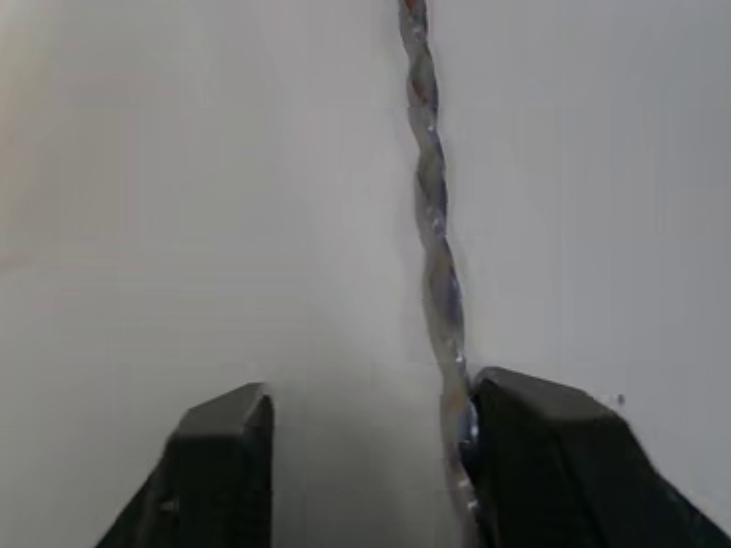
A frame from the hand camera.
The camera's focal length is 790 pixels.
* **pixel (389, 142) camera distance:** 12.7 centimetres.
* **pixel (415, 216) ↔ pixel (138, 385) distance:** 4.7 centimetres.
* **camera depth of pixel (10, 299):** 10.9 centimetres.
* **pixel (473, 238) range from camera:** 11.6 centimetres.
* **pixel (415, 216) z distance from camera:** 11.9 centimetres.
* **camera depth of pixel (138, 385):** 10.1 centimetres.
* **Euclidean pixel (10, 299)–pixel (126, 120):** 3.8 centimetres.
